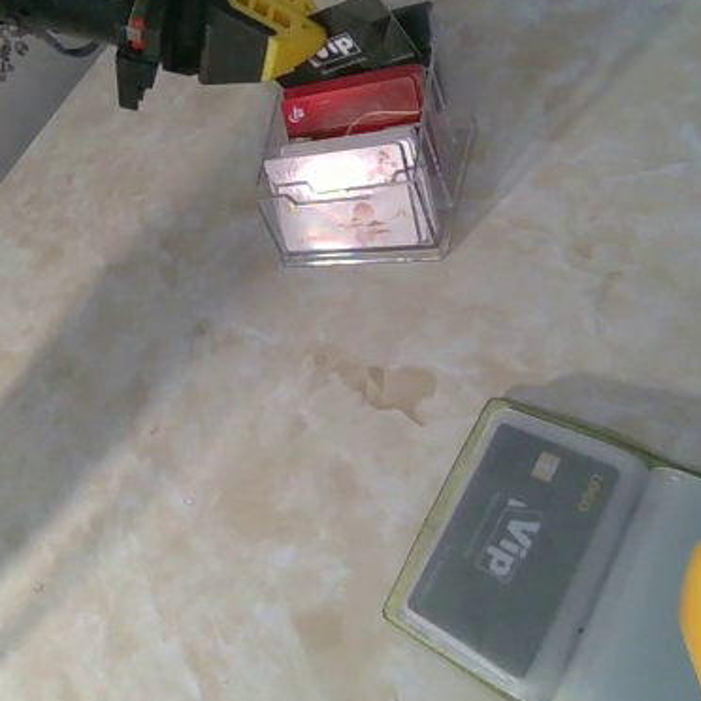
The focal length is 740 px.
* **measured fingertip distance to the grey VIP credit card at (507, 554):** 22 cm.
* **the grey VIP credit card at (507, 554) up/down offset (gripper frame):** Down: 14 cm.
